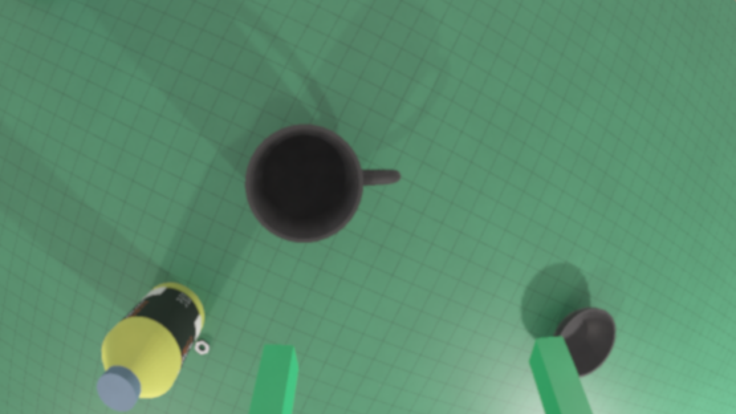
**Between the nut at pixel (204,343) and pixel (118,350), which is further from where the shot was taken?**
I think the nut at pixel (204,343).

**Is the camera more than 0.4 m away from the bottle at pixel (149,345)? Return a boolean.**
false

